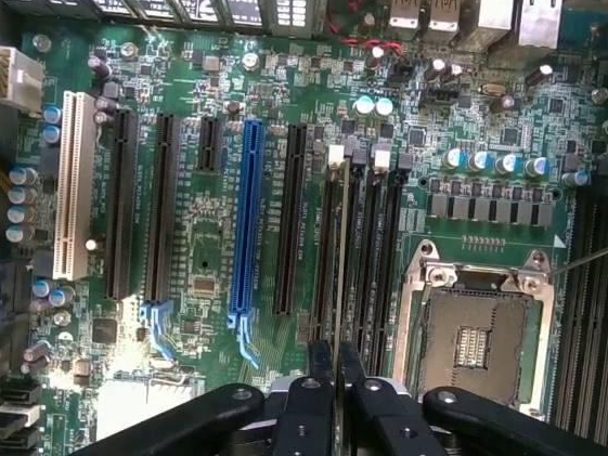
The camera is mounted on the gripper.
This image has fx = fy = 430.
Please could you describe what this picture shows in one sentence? A black gripper reaches over a green computer motherboard with several long slots, including a blue one, and an empty CPU socket on the right.
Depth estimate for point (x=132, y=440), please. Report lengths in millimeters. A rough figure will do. ~82 mm
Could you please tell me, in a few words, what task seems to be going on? Handling a thin part at a motherboard slot
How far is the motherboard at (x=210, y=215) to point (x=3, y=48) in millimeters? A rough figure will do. ~111 mm
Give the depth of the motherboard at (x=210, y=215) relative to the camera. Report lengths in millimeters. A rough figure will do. ~206 mm
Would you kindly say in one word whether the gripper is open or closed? Closed
